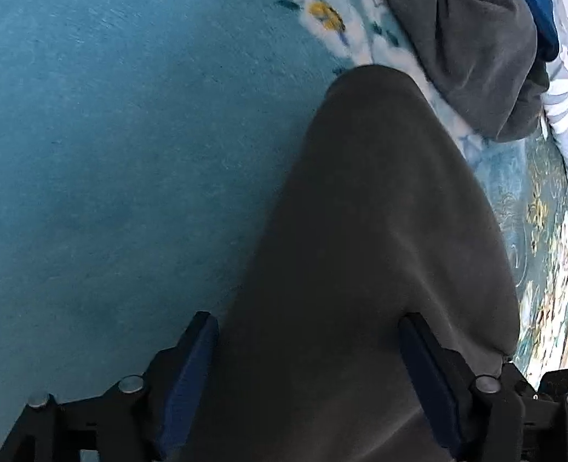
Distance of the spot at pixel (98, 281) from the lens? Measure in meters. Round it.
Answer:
It's 0.10 m away.
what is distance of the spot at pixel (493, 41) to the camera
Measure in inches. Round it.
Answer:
Around 7 in.
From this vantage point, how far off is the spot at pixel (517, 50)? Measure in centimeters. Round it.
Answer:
Somewhere near 19 cm.
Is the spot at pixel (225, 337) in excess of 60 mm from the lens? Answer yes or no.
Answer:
yes
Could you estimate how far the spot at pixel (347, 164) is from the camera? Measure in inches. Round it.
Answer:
It's roughly 5 in from the lens.
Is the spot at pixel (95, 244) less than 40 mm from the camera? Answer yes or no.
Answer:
no
